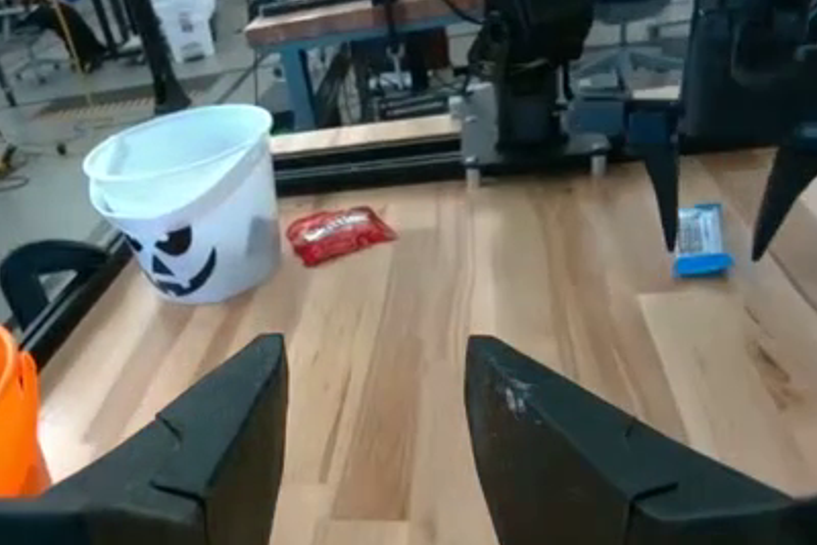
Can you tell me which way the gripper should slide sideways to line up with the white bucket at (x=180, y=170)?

left

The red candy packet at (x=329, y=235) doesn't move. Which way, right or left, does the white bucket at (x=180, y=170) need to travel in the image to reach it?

right

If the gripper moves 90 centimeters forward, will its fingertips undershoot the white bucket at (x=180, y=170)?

no

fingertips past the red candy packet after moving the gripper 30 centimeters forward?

no

